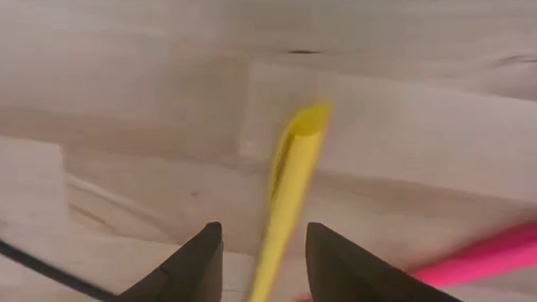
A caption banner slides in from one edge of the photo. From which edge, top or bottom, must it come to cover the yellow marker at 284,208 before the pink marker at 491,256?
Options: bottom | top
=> top
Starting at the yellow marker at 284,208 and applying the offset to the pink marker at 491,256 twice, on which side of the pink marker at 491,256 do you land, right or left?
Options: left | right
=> right
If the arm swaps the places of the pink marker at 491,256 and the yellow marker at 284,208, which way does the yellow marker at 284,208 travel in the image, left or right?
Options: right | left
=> right
